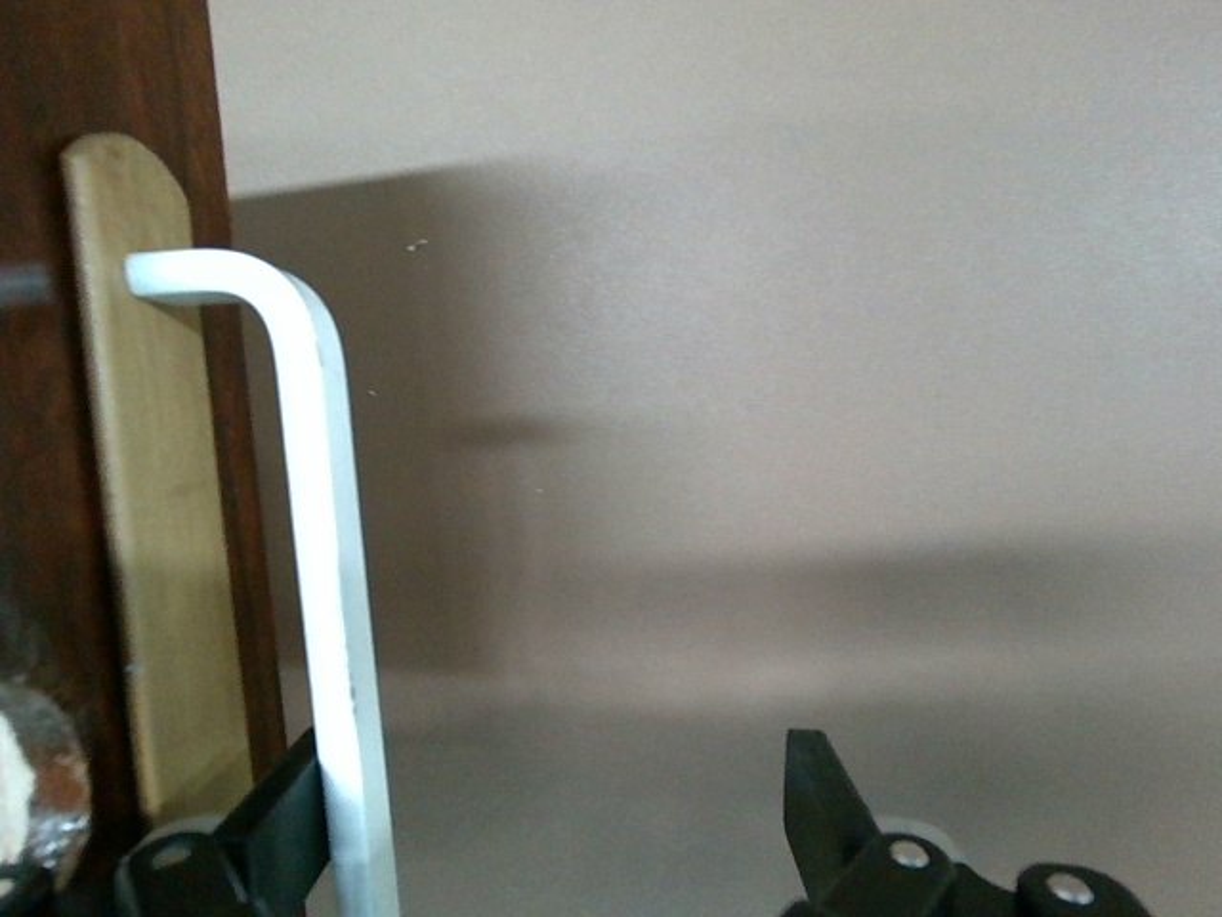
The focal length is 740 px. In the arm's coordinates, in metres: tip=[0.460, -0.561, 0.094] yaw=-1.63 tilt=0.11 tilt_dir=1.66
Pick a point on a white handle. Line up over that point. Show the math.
White handle: pixel (197, 276)
Spot straight below the gripper: (620, 610)
Gap right in the picture ~ -0.056 m
Gap up in the picture ~ 0.099 m
Picture right, in the arm's axes = (cos(yaw), sin(yaw)) = (cos(-1.63), sin(-1.63)) = (-0.059, -0.998)
Picture up, in the arm's axes = (-sin(yaw), cos(yaw)) = (0.998, -0.059)
Move = gap right * picture right + gap up * picture up = -0.056 * (-0.059, -0.998) + 0.099 * (0.998, -0.059) = (0.102, 0.050) m
New position = tip + move = (0.460, -0.561) + (0.102, 0.050) = (0.562, -0.511) m
Length of the move = sqrt(0.102**2 + 0.050**2) = 0.114 m
Lined up before the move (within 0.02 m)? 0.114 >= 0.02, so no
